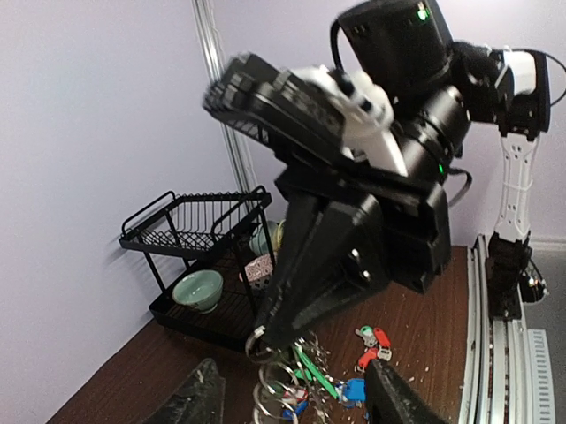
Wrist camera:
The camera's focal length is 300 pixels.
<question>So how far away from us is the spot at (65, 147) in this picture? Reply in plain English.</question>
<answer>The spot at (65, 147) appears at a camera distance of 48.0 centimeters.</answer>
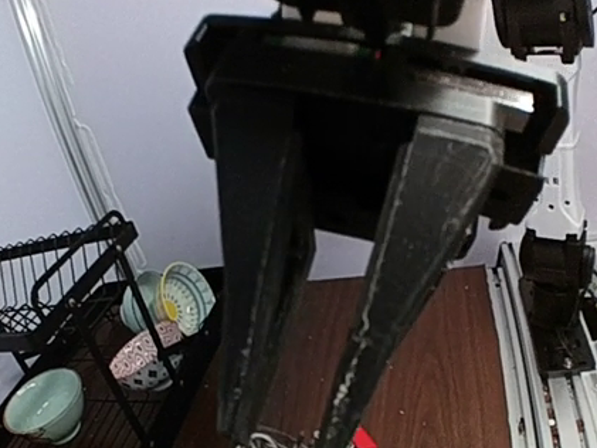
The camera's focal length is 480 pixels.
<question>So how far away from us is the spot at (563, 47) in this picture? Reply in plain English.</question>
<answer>The spot at (563, 47) appears at a camera distance of 37.4 centimeters.</answer>
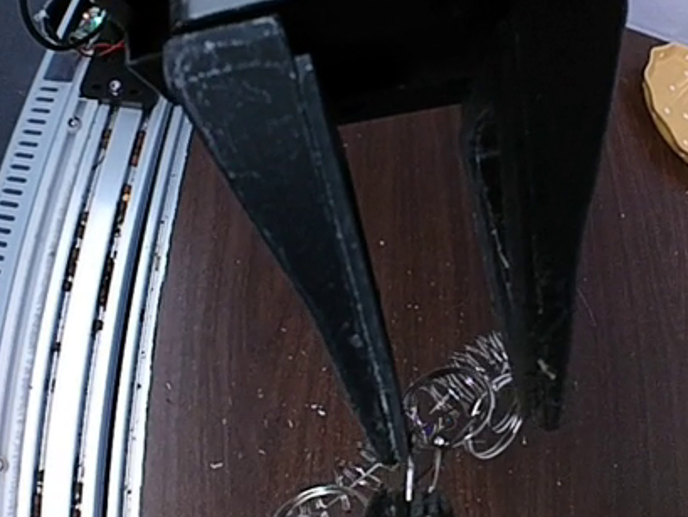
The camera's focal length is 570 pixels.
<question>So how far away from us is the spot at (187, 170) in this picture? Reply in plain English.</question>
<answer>The spot at (187, 170) appears at a camera distance of 44.4 centimeters.</answer>
